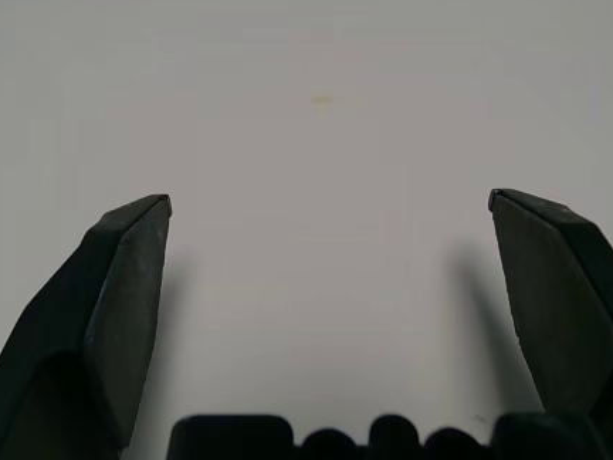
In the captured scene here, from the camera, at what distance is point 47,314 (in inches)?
3.04

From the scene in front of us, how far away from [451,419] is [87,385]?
0.269ft

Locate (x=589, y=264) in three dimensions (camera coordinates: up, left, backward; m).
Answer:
(-0.006, -0.047, -0.094)

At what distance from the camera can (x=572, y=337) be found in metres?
0.094

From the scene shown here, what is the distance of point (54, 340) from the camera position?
74 mm

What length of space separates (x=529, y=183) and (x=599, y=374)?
0.090 metres

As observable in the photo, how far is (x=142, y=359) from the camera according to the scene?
98 millimetres

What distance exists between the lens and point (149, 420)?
0.132 m

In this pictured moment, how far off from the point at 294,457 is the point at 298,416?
0.069m

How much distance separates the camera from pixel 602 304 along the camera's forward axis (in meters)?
0.087

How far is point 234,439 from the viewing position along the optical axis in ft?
0.210

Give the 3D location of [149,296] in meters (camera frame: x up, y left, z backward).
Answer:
(-0.012, 0.029, -0.105)

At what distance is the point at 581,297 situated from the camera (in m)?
0.093

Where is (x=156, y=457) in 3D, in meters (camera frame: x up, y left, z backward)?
(-0.051, 0.034, -0.127)

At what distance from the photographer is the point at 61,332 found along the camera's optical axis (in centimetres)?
7.4

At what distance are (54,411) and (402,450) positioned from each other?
1.78 inches

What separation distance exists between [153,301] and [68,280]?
0.026 m
